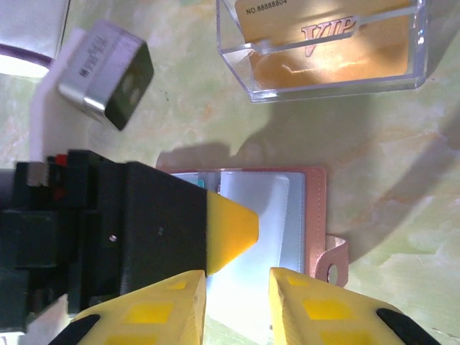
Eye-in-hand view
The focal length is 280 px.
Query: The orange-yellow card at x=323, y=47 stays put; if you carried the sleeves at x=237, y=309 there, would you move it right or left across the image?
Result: Right
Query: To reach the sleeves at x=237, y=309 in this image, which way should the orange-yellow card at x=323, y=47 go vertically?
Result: Down
